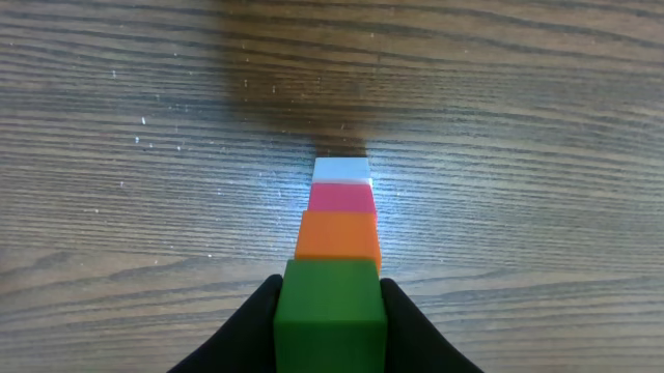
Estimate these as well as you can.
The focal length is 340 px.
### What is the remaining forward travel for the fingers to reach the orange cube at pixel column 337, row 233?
That'd be 0.016 metres.

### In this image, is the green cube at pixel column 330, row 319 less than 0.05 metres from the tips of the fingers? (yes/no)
yes

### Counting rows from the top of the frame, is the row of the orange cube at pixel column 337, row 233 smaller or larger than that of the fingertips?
The row number is smaller for the orange cube at pixel column 337, row 233.

